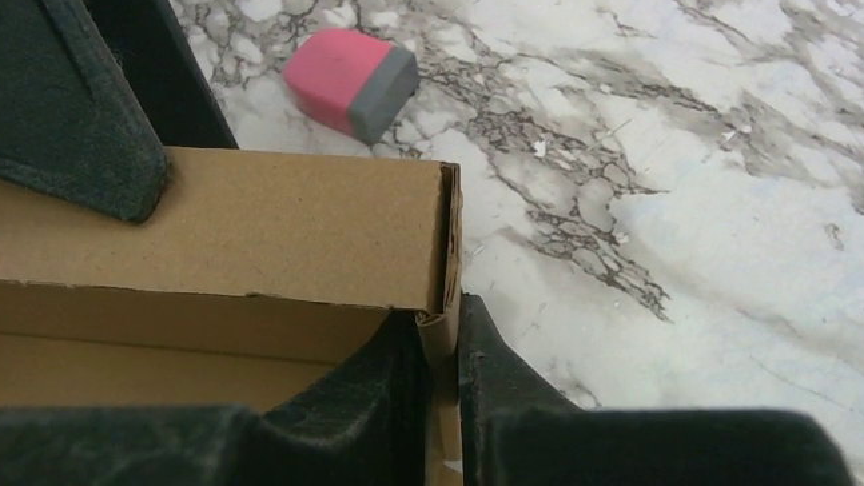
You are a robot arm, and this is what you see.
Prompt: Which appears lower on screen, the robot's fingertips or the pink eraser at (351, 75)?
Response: The robot's fingertips.

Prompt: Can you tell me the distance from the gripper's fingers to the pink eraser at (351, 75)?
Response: 14.5 cm.

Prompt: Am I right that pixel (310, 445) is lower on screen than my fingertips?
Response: Yes.

